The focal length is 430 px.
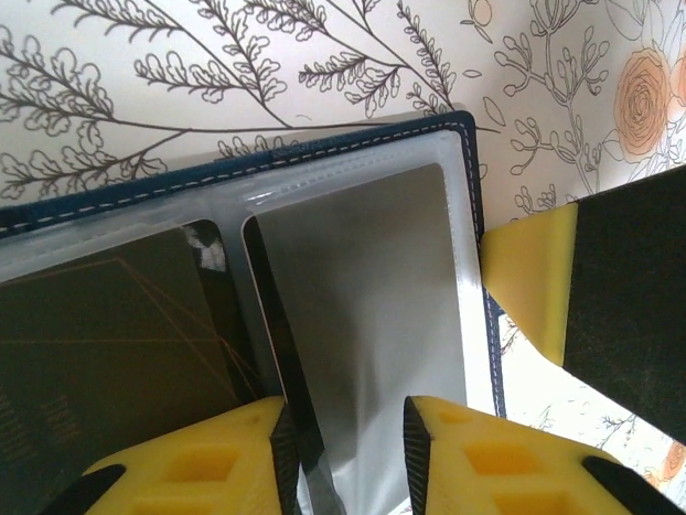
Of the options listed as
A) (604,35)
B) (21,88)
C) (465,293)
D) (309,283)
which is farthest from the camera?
(604,35)

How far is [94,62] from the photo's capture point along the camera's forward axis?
7.2 cm

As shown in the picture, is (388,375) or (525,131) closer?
(388,375)

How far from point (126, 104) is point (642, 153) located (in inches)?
7.10

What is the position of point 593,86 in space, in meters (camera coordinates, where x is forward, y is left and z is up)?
(0.142, -0.084, 0.057)

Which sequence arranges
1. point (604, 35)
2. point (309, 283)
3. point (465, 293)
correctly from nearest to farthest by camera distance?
point (309, 283), point (465, 293), point (604, 35)

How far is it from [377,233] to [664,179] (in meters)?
0.055

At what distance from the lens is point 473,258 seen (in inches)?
4.66

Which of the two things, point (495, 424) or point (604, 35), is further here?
point (604, 35)

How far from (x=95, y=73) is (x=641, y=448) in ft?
0.886

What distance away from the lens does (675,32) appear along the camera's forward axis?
162 mm

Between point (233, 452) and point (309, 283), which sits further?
point (309, 283)

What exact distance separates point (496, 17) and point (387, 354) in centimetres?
9.4

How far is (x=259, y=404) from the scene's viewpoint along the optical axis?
0.275ft

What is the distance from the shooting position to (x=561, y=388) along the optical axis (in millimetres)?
164

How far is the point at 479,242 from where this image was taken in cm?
12.1

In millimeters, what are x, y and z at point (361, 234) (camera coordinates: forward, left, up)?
(96, -4, 5)

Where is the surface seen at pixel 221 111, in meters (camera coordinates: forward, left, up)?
(0.083, 0.024, 0.028)

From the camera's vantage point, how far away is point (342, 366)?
3.84 inches

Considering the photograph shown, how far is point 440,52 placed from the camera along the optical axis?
10.8 cm

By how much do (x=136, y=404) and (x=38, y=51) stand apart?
61 millimetres

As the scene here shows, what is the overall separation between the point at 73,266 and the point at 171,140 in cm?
2.8

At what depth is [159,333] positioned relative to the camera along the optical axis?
3.03 inches
